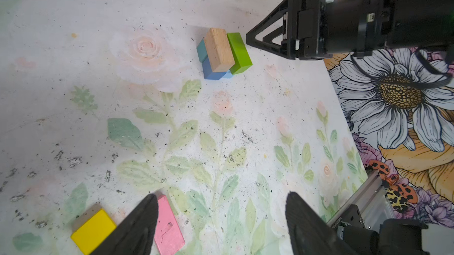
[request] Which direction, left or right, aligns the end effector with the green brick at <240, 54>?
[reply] Right!
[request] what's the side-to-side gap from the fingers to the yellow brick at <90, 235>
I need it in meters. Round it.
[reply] Something like 0.13 m to the left.
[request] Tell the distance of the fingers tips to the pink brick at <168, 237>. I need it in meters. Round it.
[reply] That's about 0.16 m.
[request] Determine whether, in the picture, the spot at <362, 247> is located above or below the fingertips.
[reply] The spot at <362, 247> appears below the fingertips in the picture.
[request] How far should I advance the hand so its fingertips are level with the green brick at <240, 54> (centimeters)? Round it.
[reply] Roughly 24 cm ahead of the tips.
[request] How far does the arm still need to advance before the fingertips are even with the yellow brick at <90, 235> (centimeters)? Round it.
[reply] 4 cm.
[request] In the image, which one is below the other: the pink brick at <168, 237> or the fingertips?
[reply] In the image, the pink brick at <168, 237> is below the fingertips.
